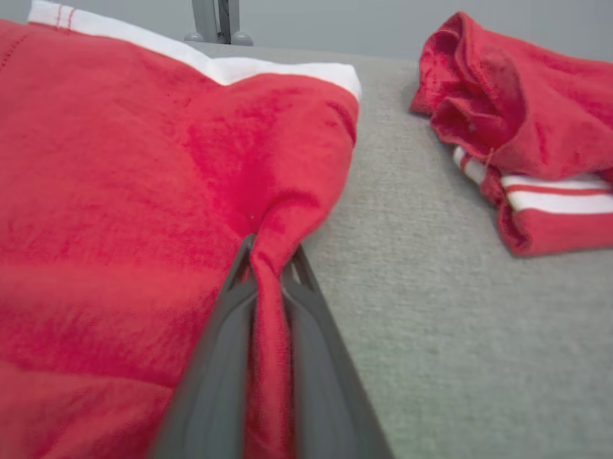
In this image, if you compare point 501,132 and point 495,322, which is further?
point 501,132

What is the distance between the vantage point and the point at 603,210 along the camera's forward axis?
144mm

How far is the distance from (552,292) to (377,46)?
1.925 feet

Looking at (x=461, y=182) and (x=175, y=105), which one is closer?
(x=175, y=105)

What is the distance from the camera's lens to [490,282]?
0.126 m

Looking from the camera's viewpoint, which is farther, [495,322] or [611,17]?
[611,17]

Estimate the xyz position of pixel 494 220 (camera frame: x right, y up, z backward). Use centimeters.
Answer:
(8.4, 0.4, -14.8)

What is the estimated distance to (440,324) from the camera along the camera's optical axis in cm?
11.2

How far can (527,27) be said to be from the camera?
0.561 m

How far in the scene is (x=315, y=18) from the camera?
561 mm

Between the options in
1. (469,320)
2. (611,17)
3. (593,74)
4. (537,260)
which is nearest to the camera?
(469,320)

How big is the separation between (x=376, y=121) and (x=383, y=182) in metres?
0.057

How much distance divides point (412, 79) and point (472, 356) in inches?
8.39

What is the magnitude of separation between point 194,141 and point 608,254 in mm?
188

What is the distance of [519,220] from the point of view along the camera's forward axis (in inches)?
5.27

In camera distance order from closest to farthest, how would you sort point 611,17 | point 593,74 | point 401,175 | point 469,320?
1. point 469,320
2. point 401,175
3. point 593,74
4. point 611,17

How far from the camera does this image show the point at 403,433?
8.9 cm

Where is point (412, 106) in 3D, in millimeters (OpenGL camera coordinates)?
(65, 76, -205)

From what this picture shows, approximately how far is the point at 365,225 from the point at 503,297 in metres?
0.059

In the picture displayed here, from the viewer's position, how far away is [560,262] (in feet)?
0.452

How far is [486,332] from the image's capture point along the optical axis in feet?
0.370

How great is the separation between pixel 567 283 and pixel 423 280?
0.061 m

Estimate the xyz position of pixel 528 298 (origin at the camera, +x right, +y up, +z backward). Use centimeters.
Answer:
(8.5, -2.7, -12.4)
